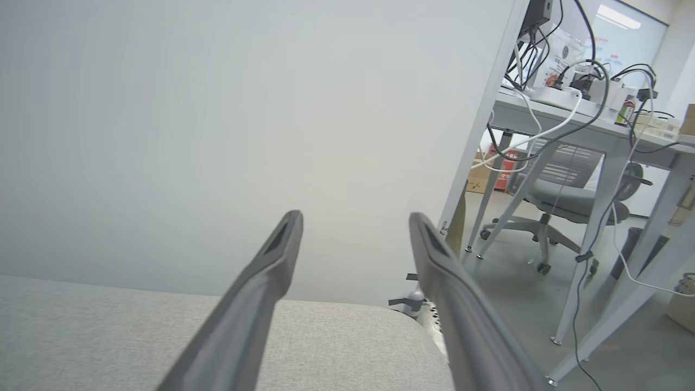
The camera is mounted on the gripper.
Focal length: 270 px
range to the pale wall at (218, 109): 0.50 m
line length the office chair at (570, 196) to pixel (102, 35): 1.79 m
larger camera distance pixel (289, 76) or pixel (344, 233): pixel (344, 233)
